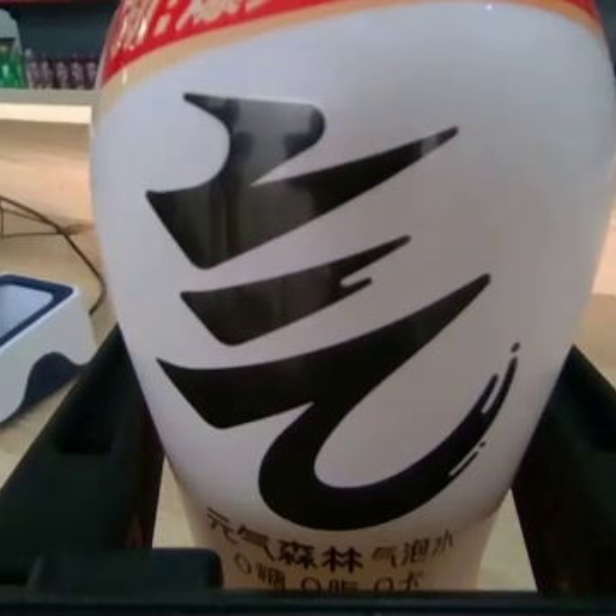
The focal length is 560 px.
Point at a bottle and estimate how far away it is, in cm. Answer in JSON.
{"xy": [348, 394], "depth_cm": 6.9}
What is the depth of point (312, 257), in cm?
6.3
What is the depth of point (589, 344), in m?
0.432
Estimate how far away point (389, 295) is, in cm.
6.4
